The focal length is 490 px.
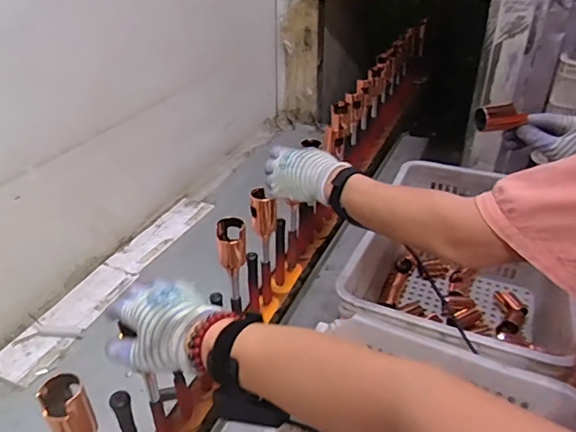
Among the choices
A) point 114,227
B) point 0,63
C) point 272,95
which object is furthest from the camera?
point 272,95

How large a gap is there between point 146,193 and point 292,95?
2.552 feet

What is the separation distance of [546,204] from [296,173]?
1.288 ft

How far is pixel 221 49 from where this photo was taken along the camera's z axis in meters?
1.473

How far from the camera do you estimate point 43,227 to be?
0.881m

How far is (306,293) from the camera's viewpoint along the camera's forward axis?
0.980 meters

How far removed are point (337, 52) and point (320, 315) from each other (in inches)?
56.59

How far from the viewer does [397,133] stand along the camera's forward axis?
5.717 feet

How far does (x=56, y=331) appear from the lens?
87.8 cm

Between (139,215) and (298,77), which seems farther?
(298,77)

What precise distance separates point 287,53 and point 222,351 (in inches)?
56.05

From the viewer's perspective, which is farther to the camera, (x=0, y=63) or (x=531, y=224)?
(x=0, y=63)

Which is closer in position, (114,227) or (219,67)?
(114,227)

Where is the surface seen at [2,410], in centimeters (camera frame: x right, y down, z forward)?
(-44.1, 30.0, 74.2)

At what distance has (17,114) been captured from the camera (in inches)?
30.73

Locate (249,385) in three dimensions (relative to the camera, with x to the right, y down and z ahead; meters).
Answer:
(-0.033, 0.141, 0.413)

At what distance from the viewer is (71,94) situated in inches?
34.26

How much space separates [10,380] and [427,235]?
0.693 metres

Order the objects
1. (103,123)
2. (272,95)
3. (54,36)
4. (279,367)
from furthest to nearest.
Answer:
(272,95), (103,123), (54,36), (279,367)

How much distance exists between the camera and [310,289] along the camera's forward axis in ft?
3.234

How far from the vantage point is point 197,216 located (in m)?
1.236

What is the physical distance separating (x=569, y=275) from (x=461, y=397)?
0.867 feet

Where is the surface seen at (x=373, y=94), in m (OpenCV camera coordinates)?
(0.247, -0.356, 1.449)
